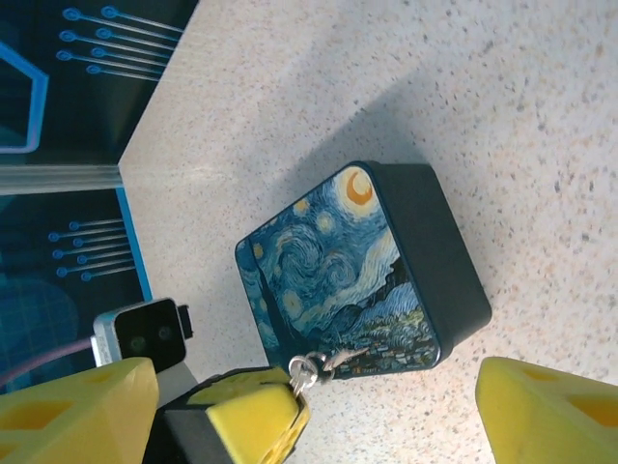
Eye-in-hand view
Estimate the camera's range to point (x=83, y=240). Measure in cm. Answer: 77.6 cm or so.
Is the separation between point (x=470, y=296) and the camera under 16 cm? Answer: no
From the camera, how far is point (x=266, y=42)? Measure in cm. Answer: The camera is 38.8 cm from point (x=266, y=42).
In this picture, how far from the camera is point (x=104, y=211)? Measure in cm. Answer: About 82.1 cm from the camera.
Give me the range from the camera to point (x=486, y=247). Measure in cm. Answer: Approximately 25.2 cm.
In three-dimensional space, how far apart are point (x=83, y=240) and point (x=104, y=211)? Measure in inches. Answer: approx 3.1 in
